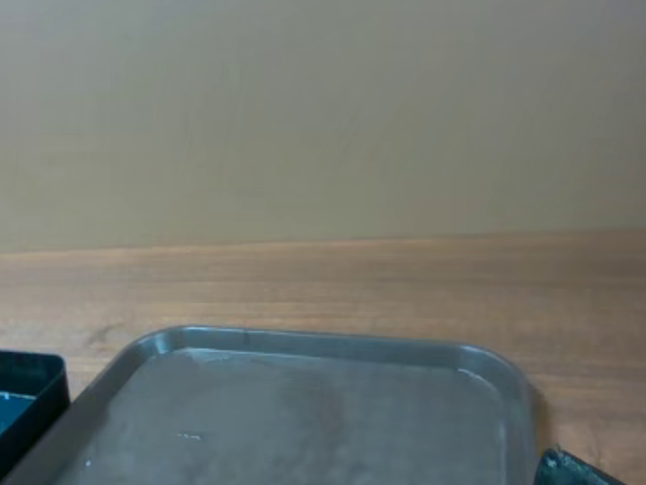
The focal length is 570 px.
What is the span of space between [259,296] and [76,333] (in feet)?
0.573

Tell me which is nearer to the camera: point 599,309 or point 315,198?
point 599,309

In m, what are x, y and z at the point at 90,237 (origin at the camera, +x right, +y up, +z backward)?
(-0.292, 0.007, -0.684)

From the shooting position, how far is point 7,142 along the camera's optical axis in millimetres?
644

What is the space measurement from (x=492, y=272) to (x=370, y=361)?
0.174 meters

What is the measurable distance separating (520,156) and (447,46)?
12.9cm

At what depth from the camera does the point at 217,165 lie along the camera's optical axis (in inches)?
24.46

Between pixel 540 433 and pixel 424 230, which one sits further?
pixel 424 230

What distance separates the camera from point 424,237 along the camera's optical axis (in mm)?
623

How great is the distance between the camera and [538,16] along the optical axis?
1.714 feet

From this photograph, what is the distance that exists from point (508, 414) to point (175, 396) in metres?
0.225

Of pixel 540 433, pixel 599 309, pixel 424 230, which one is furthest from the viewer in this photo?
pixel 424 230

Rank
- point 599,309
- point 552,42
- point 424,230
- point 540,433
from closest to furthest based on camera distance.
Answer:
1. point 540,433
2. point 599,309
3. point 552,42
4. point 424,230

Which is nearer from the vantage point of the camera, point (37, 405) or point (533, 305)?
point (37, 405)

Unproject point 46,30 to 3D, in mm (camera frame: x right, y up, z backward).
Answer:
(-293, 225, -580)

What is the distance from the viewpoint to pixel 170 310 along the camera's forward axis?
52.4cm

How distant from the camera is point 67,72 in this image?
59.7cm

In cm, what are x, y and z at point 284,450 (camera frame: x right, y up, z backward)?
(-2.4, -12.9, -34.5)

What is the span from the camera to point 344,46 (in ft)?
1.812

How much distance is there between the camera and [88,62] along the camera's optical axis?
0.590m

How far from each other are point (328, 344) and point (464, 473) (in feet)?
0.477

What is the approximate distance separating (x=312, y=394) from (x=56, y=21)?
0.470m

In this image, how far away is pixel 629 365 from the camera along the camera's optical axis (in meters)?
0.397
